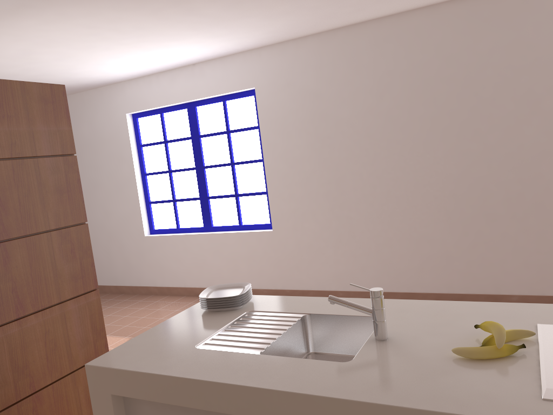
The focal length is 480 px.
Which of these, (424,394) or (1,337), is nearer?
(424,394)

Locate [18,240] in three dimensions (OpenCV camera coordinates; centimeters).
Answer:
(-131, 17, 243)

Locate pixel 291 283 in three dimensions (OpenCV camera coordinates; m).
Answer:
(0.15, 0.77, 4.84)

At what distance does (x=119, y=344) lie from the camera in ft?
13.7

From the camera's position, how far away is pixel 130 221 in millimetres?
5715

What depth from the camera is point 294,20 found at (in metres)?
3.82

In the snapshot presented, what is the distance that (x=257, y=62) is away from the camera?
15.2 feet

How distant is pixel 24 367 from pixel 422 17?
3.72 meters

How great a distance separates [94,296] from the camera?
9.29ft

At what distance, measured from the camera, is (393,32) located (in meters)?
4.03

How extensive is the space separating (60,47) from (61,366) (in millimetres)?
2461

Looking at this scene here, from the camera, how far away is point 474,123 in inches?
152

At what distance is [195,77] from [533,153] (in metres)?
3.24

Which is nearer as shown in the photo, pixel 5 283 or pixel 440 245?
pixel 5 283

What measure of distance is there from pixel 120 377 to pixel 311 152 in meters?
3.21

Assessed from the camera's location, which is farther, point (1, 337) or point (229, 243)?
point (229, 243)

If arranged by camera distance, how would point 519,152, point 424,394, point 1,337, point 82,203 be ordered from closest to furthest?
point 424,394, point 1,337, point 82,203, point 519,152

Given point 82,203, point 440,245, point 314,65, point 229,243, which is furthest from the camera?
point 229,243

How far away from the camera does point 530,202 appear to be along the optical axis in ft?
12.3

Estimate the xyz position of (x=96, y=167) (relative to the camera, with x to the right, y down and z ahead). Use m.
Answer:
(-2.19, -0.48, 5.84)

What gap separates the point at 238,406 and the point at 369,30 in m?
3.54

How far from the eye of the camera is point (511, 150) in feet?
12.3

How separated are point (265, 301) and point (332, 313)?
0.39 meters
